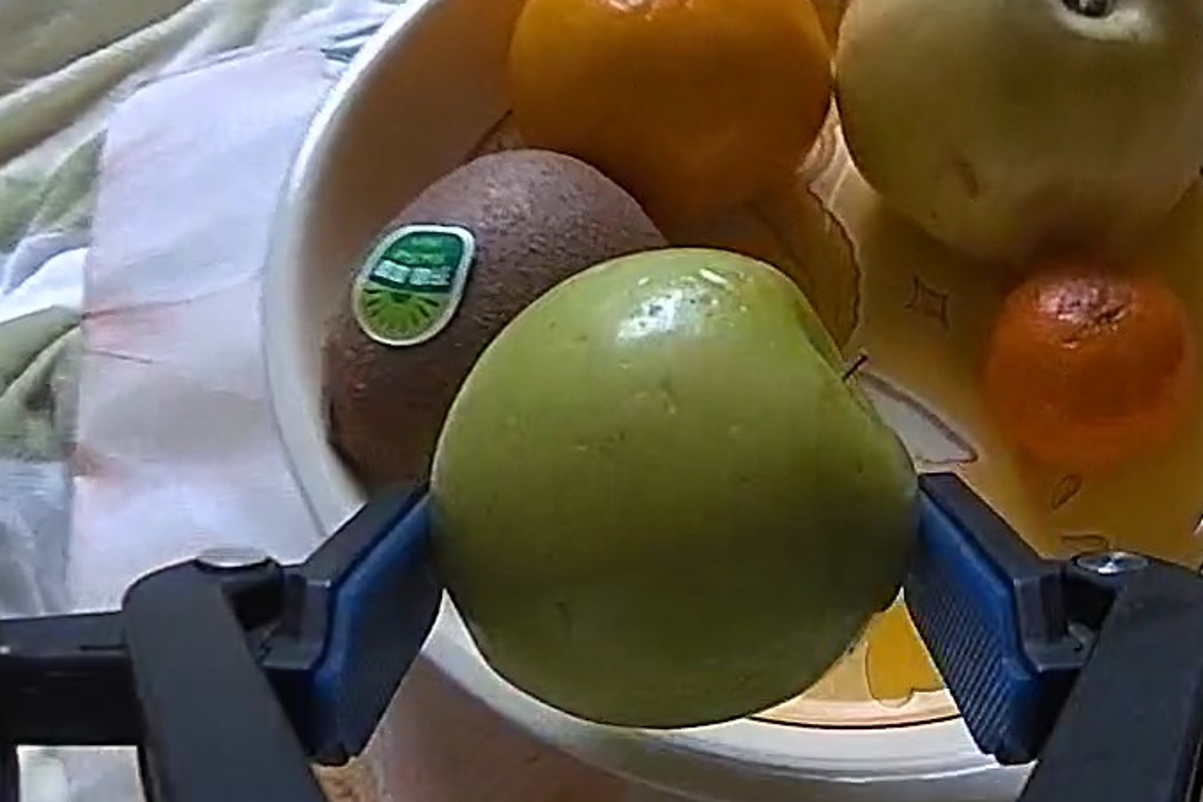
Operator: To pick up the green apple @ (669, 500), how wide is it across (centimetres)? A rough figure will do. Leave out the unit.
Robot: 4
